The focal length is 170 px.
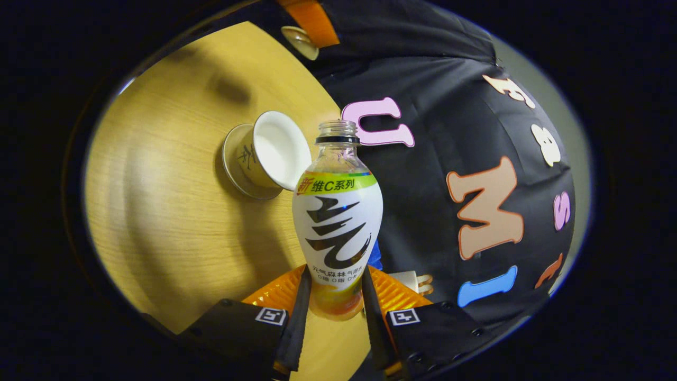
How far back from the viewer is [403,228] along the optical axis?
0.619 m

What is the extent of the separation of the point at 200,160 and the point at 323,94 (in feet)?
2.052

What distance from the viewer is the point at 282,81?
328mm

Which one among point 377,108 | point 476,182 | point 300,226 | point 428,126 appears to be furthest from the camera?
point 377,108

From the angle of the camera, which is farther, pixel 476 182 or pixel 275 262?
pixel 476 182

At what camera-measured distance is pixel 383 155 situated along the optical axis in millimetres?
698

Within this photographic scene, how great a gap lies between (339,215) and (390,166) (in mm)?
637

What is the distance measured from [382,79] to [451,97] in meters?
0.372

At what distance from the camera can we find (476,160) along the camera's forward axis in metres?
0.486

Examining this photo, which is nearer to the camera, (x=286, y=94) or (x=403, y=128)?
(x=286, y=94)

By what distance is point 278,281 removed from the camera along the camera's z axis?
0.110m

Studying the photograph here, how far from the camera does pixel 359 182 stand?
99mm

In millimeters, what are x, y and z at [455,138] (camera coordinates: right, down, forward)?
(477, -265, 544)

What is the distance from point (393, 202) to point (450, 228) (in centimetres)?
25.7

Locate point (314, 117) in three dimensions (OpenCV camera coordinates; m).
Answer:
(-0.077, -0.276, 0.477)

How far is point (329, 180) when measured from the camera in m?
0.097

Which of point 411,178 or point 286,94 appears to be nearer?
point 286,94

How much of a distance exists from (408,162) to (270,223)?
58.9 cm

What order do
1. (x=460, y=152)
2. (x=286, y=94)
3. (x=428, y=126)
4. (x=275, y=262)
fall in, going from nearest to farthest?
(x=275, y=262)
(x=286, y=94)
(x=460, y=152)
(x=428, y=126)

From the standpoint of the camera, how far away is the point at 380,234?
66.3cm

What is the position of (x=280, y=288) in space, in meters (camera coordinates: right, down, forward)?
(-0.043, 0.076, 0.100)

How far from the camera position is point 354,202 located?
0.096 m

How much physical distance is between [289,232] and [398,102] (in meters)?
0.803
